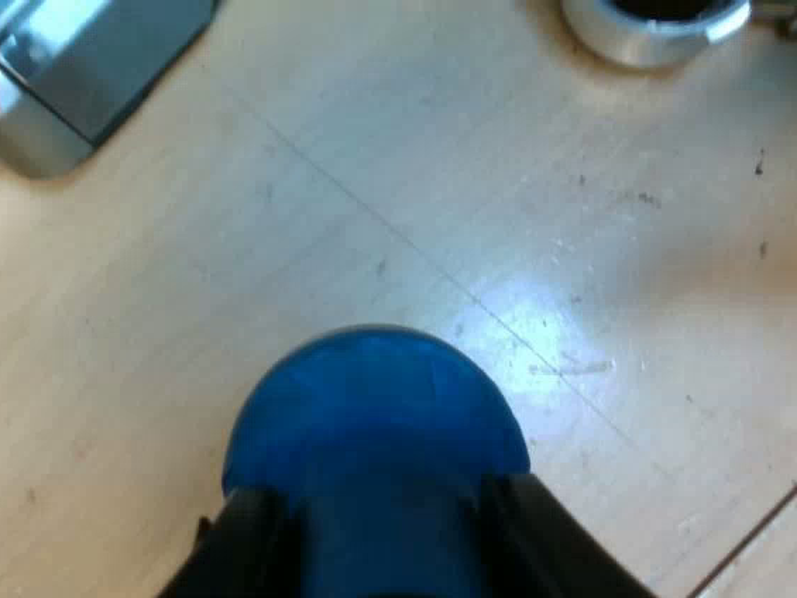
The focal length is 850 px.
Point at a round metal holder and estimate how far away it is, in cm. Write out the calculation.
Position in the image: (656, 30)
Edges: (573, 35), (734, 35)
Span in the image = 734 − 573 = 161 px
True span ≈ 5.0 cm
Distance = focal length × true span / span in the image = 850 × 5.0 / 161 = 26.4 cm
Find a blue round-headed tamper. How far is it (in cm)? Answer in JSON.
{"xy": [375, 425], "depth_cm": 12.5}
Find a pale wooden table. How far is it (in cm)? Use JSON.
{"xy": [106, 425], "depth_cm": 28.7}
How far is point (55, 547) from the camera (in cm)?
28.5
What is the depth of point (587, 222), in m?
0.287
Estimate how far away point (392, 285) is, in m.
0.288
